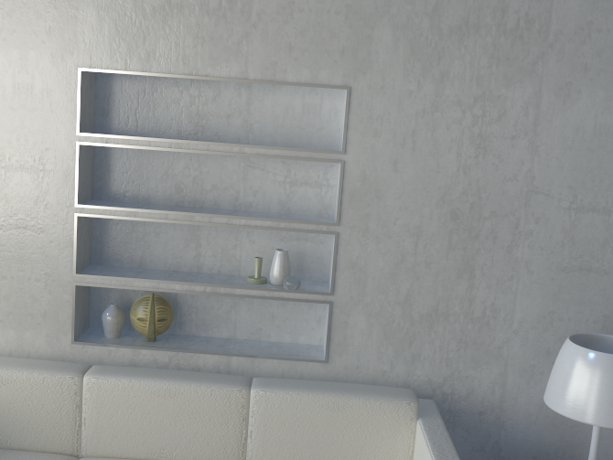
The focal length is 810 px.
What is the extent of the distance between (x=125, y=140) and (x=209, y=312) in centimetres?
75

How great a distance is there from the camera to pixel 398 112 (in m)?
2.80

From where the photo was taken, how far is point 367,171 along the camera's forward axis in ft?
9.29

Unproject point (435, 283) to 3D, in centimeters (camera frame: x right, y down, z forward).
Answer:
(46, 19, 289)

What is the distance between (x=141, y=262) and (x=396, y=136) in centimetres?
108

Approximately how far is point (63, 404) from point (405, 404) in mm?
1154

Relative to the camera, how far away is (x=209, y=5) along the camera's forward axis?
2748 mm

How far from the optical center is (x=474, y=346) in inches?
115

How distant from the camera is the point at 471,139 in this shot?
2816 mm

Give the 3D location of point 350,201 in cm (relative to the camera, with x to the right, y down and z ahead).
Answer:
(15, -10, 285)

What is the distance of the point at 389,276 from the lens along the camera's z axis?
2886 millimetres

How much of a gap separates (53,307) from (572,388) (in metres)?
1.79

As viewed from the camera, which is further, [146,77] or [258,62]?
[146,77]

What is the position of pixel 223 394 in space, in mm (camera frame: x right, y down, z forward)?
(-278, 553, 2703)

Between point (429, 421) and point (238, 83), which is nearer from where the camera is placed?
point (429, 421)

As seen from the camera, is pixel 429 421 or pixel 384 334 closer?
pixel 429 421

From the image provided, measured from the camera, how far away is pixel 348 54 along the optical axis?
2.77 meters

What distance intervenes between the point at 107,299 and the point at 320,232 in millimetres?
899

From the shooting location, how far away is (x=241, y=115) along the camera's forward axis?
119 inches

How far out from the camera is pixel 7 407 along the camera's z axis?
2704mm

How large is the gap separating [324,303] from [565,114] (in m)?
1.05
